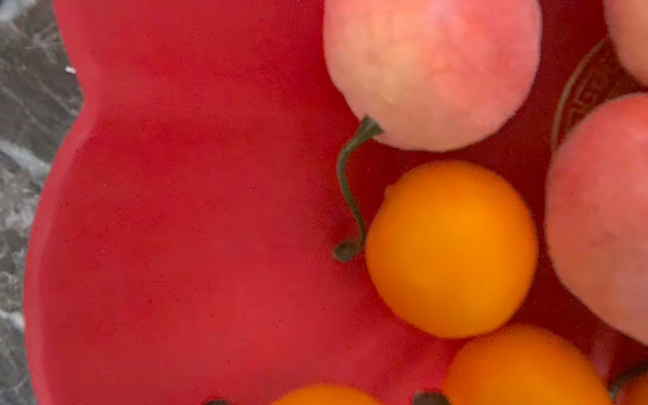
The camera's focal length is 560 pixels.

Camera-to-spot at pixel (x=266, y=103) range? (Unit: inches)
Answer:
4.6 in
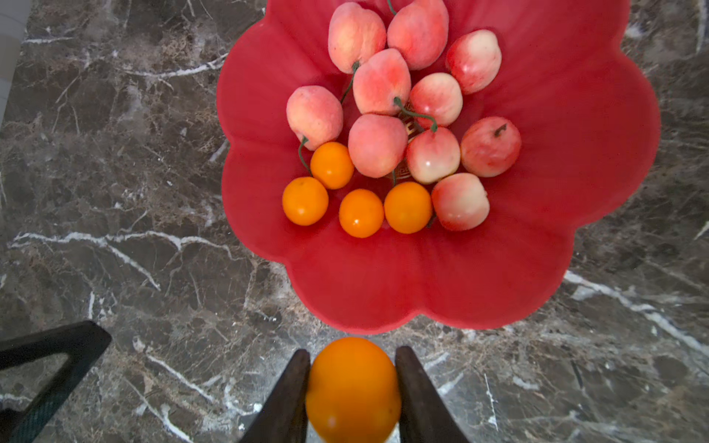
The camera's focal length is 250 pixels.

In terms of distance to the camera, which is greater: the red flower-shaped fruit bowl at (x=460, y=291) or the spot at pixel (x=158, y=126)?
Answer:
the spot at pixel (x=158, y=126)
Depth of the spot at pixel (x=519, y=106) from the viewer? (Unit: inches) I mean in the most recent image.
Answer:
6.5 in
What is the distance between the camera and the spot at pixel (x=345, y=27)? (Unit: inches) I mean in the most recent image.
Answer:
6.6 in
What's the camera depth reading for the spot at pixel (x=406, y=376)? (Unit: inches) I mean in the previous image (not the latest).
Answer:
5.2 in
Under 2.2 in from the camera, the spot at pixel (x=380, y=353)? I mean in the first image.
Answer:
no
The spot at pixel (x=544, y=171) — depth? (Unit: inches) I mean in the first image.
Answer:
5.0 in
